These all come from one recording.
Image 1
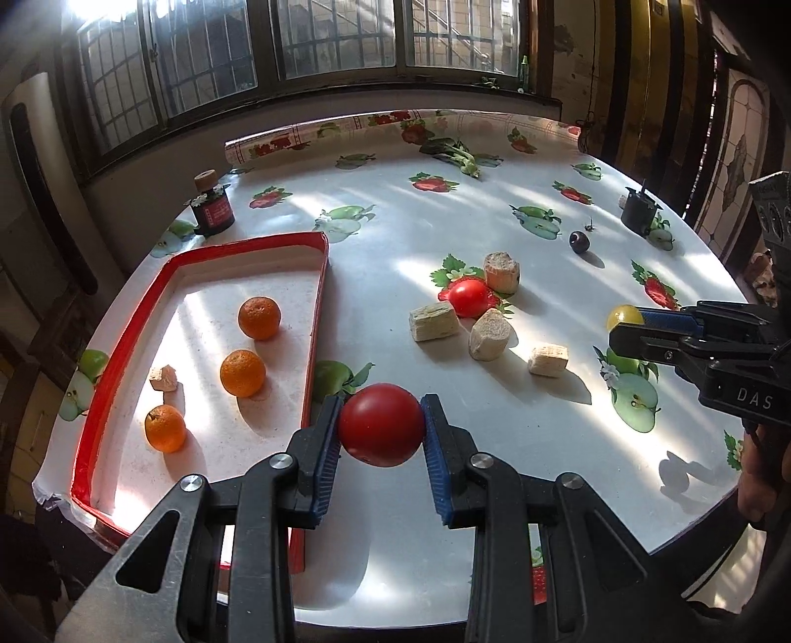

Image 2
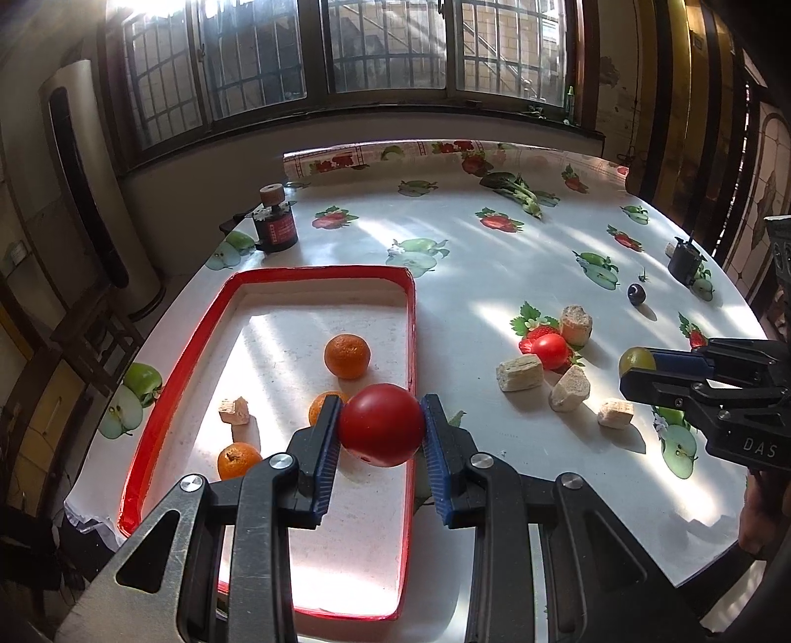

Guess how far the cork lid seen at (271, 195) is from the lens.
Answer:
Around 36.5 cm
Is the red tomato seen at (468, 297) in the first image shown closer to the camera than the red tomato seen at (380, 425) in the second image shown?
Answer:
No
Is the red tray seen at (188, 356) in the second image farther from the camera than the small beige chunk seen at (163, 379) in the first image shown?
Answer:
Yes
